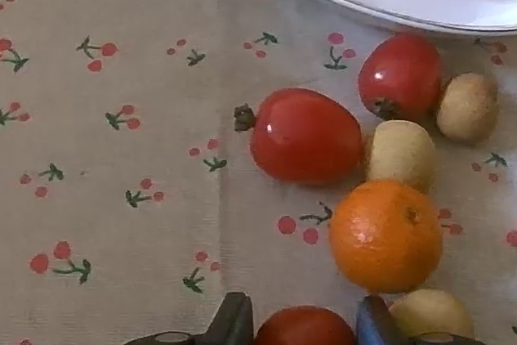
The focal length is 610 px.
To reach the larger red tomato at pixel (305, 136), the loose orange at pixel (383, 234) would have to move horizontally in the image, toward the left.
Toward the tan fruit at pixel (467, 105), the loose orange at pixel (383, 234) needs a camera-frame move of 3 cm to the right, 4 cm up and 4 cm forward.
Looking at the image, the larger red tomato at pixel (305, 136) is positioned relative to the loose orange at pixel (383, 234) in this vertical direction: up.
